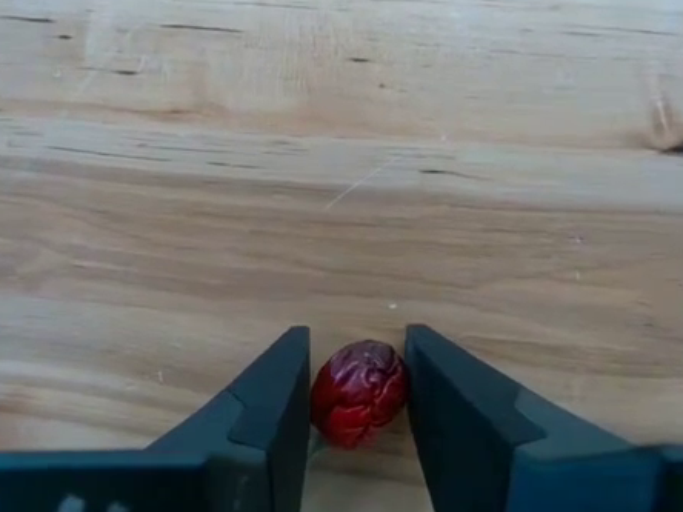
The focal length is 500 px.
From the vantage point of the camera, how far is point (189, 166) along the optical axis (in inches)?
4.61

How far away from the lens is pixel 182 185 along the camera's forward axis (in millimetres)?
116

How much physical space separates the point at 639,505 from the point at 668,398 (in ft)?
0.28

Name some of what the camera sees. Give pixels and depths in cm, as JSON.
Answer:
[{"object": "small dark-red berry", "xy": [359, 391], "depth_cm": 9.6}]

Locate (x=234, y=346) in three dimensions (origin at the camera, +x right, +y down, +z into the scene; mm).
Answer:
(-24, 20, 111)

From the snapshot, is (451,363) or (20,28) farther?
(20,28)

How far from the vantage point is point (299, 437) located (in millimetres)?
82

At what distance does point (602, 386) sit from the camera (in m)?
0.11

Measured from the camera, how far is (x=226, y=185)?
0.12m

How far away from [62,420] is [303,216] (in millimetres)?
72

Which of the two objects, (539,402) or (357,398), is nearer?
(539,402)

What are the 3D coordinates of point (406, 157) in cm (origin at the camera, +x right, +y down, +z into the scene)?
(1.5, -2.3, 11.7)

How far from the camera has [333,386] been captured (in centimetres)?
9.7

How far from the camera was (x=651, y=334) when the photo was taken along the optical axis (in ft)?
0.37

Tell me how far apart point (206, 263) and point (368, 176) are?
42 mm

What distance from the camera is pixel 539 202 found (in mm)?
116

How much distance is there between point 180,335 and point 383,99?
0.07 m

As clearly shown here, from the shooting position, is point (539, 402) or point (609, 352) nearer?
point (539, 402)
